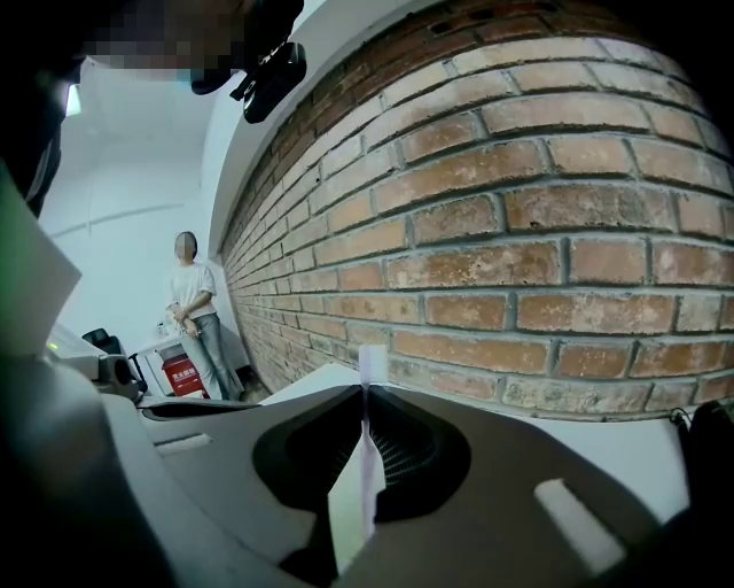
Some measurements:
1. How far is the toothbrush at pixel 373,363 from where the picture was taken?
11.3 centimetres.
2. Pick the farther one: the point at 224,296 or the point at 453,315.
The point at 224,296.
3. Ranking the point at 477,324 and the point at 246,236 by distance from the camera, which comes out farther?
The point at 246,236.
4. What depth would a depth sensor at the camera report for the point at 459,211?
18.1 centimetres.
